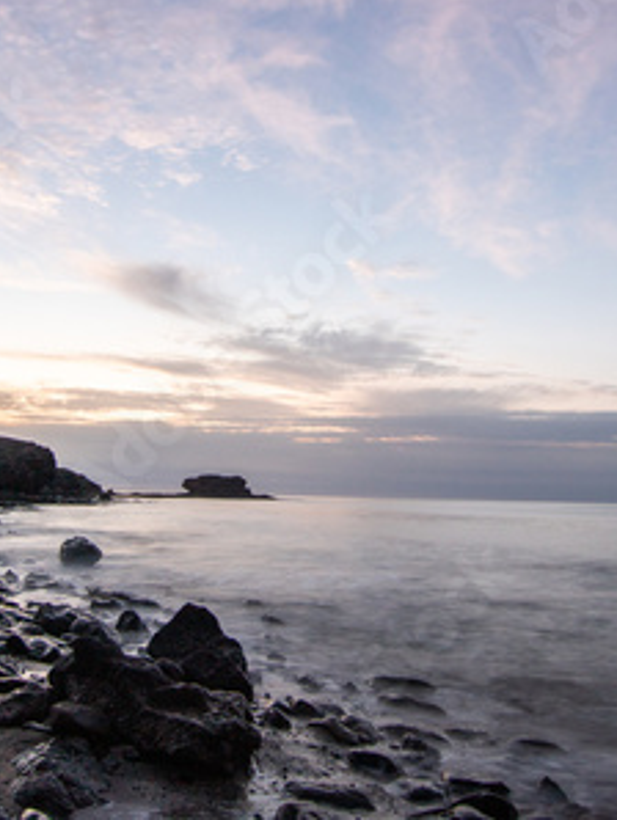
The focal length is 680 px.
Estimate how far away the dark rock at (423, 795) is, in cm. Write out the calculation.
Endpoints: (403, 796), (444, 796)
Physical size ≈ 34.5 cm
Size in pixels = 444 − 403 = 41 px
Depth = focal length × physical size / size in pixels = 680 × 34.5 / 41 = 572.2 cm
